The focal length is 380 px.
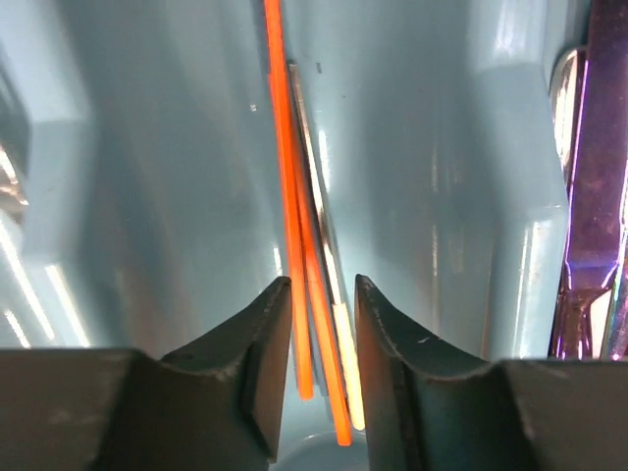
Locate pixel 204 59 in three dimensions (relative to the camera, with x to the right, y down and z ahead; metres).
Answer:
(-0.040, -0.061, 0.132)

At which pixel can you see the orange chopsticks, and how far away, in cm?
(293, 227), 15.6 cm

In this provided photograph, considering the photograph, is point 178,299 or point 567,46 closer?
point 567,46

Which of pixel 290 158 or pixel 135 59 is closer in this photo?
pixel 135 59

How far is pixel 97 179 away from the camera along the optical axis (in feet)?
0.359

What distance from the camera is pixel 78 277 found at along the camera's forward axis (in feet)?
0.336

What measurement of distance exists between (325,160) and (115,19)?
8.2 cm

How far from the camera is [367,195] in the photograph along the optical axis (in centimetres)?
15.5

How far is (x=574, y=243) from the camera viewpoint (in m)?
0.155

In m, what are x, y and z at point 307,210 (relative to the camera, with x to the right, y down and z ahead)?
(-0.005, -0.011, 0.158)

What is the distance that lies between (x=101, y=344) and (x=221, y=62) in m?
0.100

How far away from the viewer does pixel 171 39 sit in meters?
0.125

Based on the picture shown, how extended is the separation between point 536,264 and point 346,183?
80mm

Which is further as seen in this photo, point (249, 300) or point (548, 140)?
point (249, 300)

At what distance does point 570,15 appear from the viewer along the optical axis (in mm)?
125

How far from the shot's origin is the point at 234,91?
0.140 meters

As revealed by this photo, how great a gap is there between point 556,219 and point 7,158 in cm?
18.8

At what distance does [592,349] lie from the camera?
0.175 m
